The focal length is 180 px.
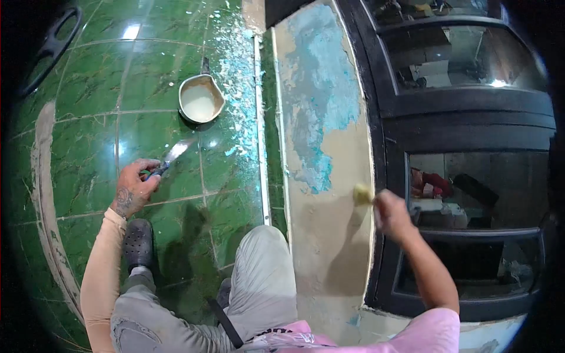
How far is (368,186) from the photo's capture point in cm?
49.2

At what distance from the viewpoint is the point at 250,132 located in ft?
2.442

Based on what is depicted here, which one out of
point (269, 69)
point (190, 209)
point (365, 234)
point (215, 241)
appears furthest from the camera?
point (269, 69)

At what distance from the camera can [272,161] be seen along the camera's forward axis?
0.786 meters

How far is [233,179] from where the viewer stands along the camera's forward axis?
2.286 feet

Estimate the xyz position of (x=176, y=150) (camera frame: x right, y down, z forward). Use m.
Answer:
(-0.358, -0.093, 0.526)

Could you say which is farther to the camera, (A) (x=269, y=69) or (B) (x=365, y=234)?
(A) (x=269, y=69)

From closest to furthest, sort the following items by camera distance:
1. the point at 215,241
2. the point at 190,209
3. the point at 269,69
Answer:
1. the point at 190,209
2. the point at 215,241
3. the point at 269,69

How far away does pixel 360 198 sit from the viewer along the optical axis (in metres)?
0.506

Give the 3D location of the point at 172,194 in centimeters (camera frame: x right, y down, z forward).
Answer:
(-37.6, 5.4, 52.7)

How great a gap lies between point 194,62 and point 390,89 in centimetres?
68.8

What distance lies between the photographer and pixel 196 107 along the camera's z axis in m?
0.544

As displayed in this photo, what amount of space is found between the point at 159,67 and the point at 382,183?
0.849m

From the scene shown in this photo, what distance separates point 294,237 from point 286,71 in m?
0.702

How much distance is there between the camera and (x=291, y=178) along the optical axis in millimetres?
722

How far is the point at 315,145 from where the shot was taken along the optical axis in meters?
0.620

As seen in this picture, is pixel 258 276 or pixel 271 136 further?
pixel 271 136

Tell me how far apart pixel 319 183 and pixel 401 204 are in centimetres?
32.7

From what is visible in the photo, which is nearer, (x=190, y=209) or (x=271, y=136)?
(x=190, y=209)

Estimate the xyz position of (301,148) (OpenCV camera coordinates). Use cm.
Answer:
(6.7, -11.3, 66.5)

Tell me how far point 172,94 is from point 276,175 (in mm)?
540

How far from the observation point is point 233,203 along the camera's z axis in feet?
2.273

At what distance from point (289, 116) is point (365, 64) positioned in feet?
1.164
